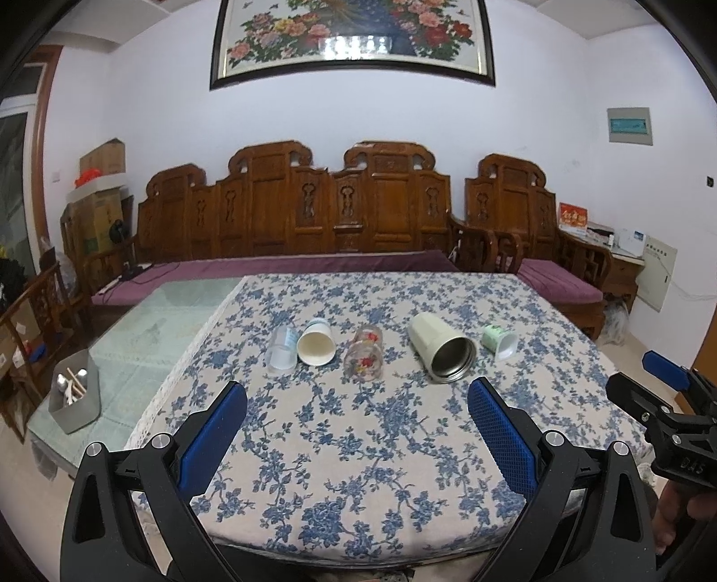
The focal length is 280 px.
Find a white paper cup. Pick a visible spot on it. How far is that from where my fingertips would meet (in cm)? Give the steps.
Where the fingertips would meet: pixel (357, 376), depth ≈ 13.1 cm
White paper cup: pixel (317, 346), depth ≈ 48.7 cm
Ahead = object depth - fingertip depth = 48.7 - 13.1 = 35.6 cm
Right of the fingertips ≈ -7.2 cm
Down from the fingertips ≈ 4.1 cm
Total distance = √(ahead² + right² + down²) = √(35.6² + (-7.2)² + 4.1²) = 36.6 cm
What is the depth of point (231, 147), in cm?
136.9
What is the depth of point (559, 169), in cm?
136.5
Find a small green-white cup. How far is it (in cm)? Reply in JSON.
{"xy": [501, 342], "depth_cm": 48.5}
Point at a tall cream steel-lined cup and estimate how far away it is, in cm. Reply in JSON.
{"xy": [454, 358], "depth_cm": 48.0}
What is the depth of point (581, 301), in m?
1.013
